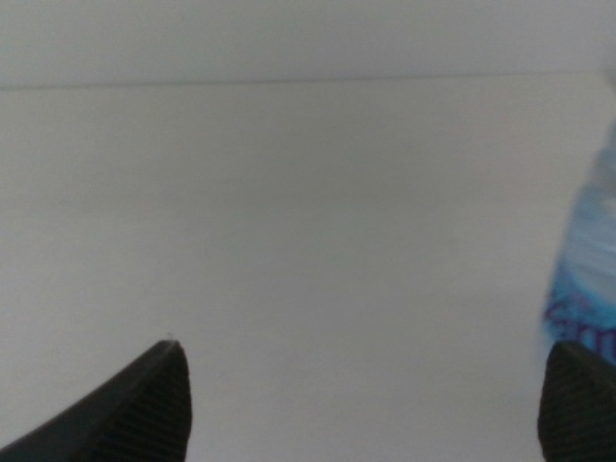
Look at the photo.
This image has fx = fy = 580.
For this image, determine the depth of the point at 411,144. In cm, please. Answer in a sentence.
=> I'd estimate 43.4 cm.
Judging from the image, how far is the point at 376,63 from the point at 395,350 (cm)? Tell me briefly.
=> Estimated: 31.4 cm.
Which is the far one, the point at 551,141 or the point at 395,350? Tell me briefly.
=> Probably the point at 551,141.
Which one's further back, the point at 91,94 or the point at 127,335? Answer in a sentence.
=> The point at 91,94 is further.
